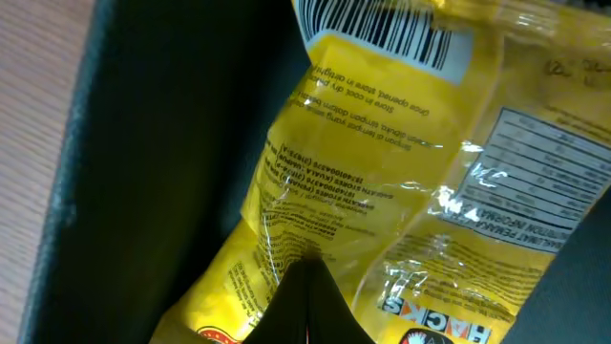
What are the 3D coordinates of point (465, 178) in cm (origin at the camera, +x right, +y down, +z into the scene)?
(4.2, 0.2, 7.9)

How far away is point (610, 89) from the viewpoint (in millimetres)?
73

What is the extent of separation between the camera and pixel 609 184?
0.256 feet

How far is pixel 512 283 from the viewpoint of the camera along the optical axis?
9.0 cm

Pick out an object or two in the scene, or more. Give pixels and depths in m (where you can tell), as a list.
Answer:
- dark box wall (163, 143)
- yellow packet (383, 182): 0.078 m

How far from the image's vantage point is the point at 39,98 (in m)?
0.126

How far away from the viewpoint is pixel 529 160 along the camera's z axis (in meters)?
0.076

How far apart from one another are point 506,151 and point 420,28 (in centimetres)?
3.7

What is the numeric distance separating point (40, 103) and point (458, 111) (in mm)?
156

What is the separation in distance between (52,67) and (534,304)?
20.7 centimetres

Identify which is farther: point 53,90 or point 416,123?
point 53,90

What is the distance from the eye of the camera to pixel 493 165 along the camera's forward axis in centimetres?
7.8

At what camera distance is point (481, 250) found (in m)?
0.085

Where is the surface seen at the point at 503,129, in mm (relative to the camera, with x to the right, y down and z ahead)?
(49, -10, 75)

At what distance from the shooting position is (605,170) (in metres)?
0.076

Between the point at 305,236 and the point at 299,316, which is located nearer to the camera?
the point at 299,316

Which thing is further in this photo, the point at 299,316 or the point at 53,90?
the point at 53,90

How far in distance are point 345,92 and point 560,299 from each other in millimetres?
114
